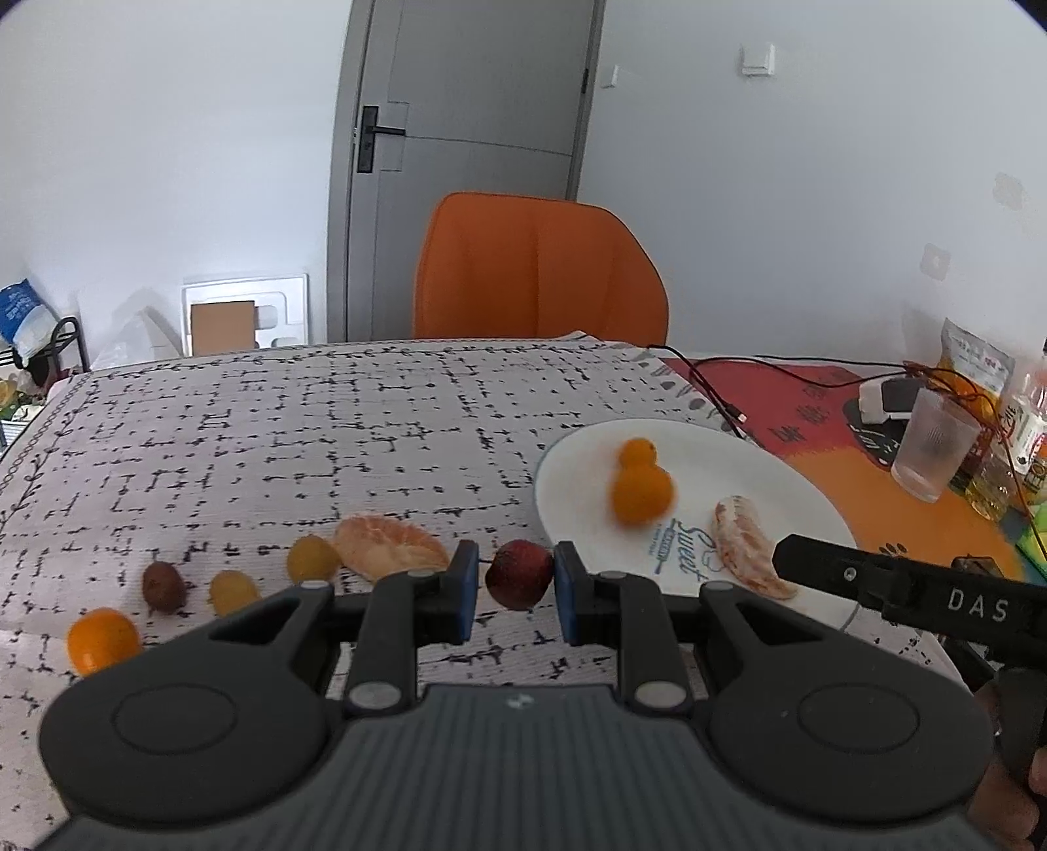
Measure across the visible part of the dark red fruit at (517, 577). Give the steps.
True size ≈ 2.1 cm
Opposite edges: (503, 606), (535, 543)
Size in the image = sqrt((535 - 503)^2 + (606 - 543)^2) = 71 px
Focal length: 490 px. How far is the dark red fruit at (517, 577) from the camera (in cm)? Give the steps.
Depth = focal length * true size / size in the image = 490 * 2.1 / 71 = 14.5 cm
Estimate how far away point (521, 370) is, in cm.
47.0
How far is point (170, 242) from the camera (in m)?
1.244
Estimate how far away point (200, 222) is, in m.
1.255
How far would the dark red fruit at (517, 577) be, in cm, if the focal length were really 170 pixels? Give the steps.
Depth = focal length * true size / size in the image = 170 * 2.1 / 71 = 5.0 cm
